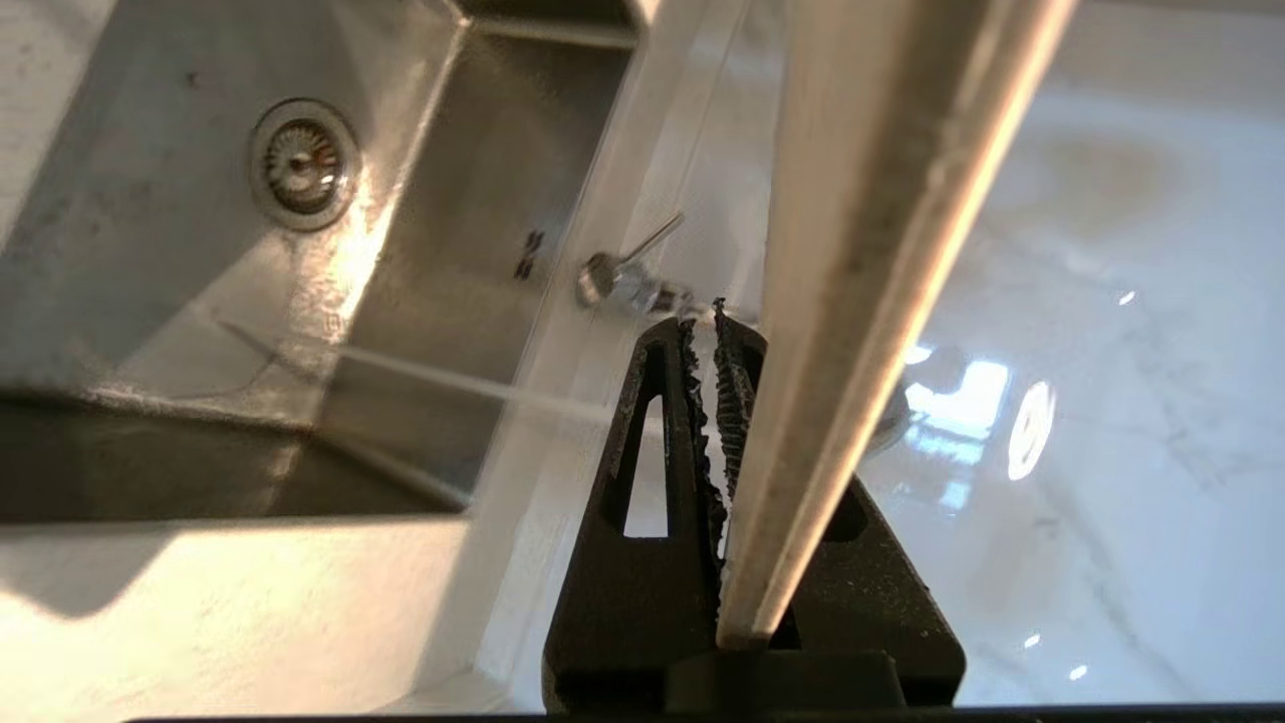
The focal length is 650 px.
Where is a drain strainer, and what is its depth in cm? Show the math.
Location: (305, 162)
Edge pixels: (304, 99), (304, 230)
Size in pixels = 230 - 99 = 131 px
Real size ≈ 11.0 cm
Depth = focal length * real size / size in pixels = 650 * 11.0 / 131 = 54.6 cm
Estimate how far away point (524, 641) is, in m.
0.681
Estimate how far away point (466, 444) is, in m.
0.612
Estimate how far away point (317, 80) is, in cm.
55.3
